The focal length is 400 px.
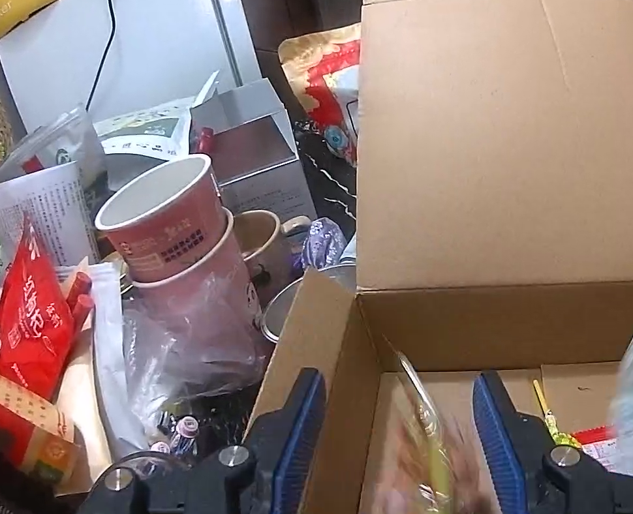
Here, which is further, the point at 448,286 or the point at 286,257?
the point at 286,257

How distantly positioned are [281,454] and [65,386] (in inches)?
10.08

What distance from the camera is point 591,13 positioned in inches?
8.02

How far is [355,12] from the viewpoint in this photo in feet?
8.677

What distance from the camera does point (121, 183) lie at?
1.323 ft

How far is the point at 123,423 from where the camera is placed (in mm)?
228

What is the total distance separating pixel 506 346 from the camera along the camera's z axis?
0.241 meters

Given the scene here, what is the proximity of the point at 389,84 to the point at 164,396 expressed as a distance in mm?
236

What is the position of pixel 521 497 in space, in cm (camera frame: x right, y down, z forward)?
(3.8, 4.8, 6.1)

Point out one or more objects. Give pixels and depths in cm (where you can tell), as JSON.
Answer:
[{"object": "red pouch", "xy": [32, 323]}, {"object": "open cardboard box", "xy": [528, 317], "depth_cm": 22.0}, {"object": "blurred greenish snack packet", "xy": [430, 493]}, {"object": "white fridge", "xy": [136, 30], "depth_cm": 62.0}]

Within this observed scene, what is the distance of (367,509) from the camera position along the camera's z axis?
8.30 inches

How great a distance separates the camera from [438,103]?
239mm

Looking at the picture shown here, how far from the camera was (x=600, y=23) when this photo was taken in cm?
20.0

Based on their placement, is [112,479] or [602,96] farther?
[602,96]

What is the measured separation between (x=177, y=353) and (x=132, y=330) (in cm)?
3.8

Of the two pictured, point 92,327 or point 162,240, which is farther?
point 92,327

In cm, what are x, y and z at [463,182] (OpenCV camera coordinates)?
(8.7, -4.6, 22.7)

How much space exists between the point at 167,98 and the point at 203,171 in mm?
591
